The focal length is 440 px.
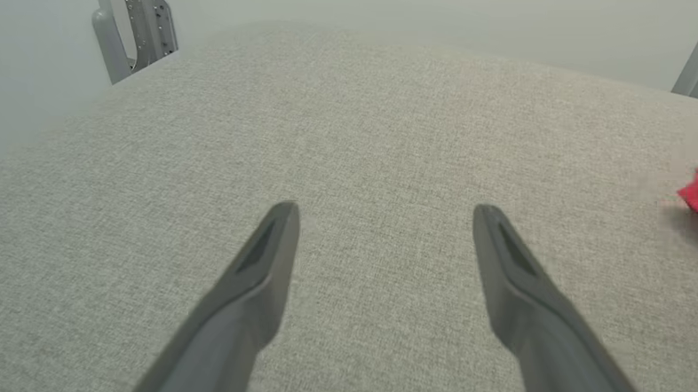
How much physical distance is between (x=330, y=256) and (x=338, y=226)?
0.021 m

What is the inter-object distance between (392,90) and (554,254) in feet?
0.621

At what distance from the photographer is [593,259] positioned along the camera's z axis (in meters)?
0.223

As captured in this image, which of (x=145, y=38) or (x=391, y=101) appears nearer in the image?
(x=391, y=101)

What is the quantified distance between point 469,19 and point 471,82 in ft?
1.361

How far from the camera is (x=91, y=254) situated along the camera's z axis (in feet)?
0.731

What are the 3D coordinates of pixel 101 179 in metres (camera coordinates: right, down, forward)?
(-0.148, -0.010, 0.265)

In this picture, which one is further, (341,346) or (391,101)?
(391,101)

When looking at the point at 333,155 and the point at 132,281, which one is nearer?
the point at 132,281

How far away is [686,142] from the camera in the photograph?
12.43 inches

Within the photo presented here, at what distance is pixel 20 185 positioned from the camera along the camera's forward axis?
0.263 meters

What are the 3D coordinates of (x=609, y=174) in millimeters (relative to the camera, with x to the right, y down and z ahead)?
(172, -15, 278)

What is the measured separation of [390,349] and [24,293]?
0.173 m

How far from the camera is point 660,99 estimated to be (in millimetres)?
387

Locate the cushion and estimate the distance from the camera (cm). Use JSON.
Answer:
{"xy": [373, 112], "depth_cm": 32.4}

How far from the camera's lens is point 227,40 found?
1.470ft

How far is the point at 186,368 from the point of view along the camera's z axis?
6.6 cm

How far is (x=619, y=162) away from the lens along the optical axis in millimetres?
288
